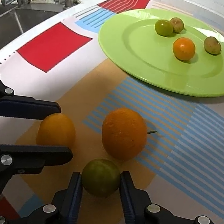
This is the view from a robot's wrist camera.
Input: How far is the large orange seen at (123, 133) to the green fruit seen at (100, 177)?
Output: 3.4 cm or so.
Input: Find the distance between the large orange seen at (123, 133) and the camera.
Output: Estimated at 11.8 cm.
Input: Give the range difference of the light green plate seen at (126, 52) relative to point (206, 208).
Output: 9.4 cm.
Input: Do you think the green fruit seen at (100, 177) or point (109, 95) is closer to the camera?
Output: The green fruit seen at (100, 177).
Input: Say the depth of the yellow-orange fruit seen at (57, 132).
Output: Roughly 12.2 cm from the viewpoint.
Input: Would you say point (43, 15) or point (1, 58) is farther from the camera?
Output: Probably point (43, 15).
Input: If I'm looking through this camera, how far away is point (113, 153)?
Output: 12.3 cm or so.
